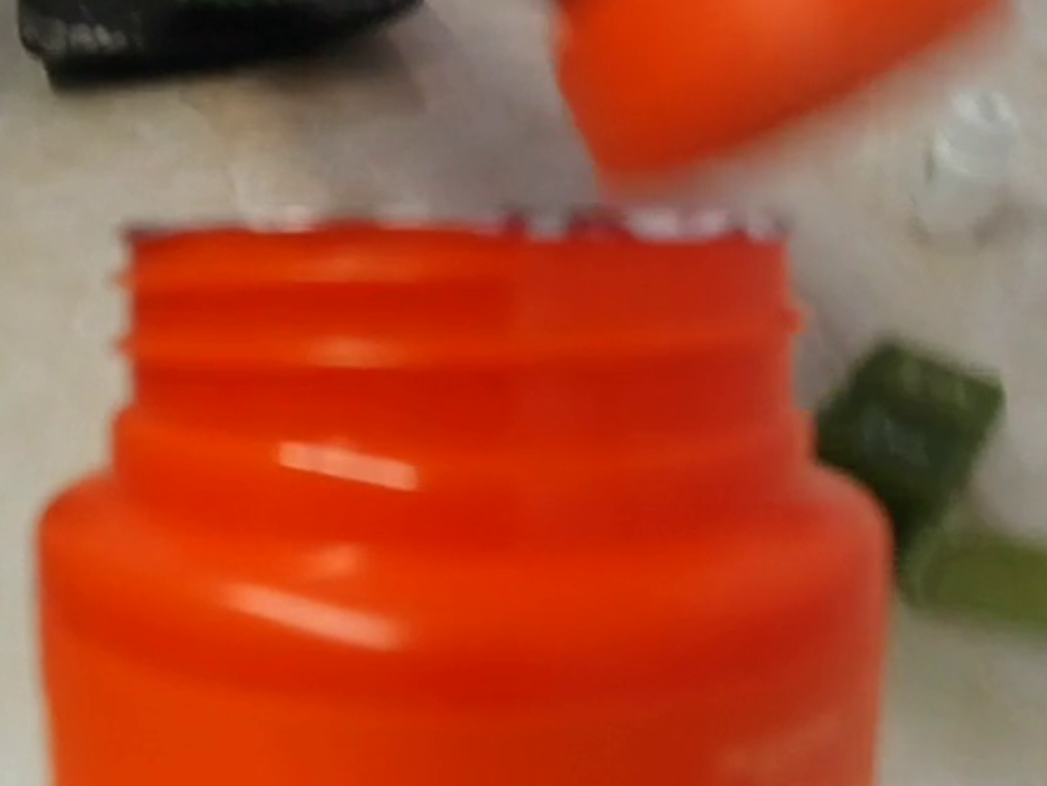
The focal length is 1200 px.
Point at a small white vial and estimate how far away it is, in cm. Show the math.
Position in the image: (972, 147)
Edges: (947, 238), (990, 93)
Size in the image = sqrt((990 - 947)**2 + (238 - 93)**2) = 151 px
Physical size ~ 5.6 cm
Depth = focal length * physical size / size in the image = 1200 * 5.6 / 151 = 44.5 cm
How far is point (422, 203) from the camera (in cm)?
45.6
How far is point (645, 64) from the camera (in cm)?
12.0
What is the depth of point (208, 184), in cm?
46.9
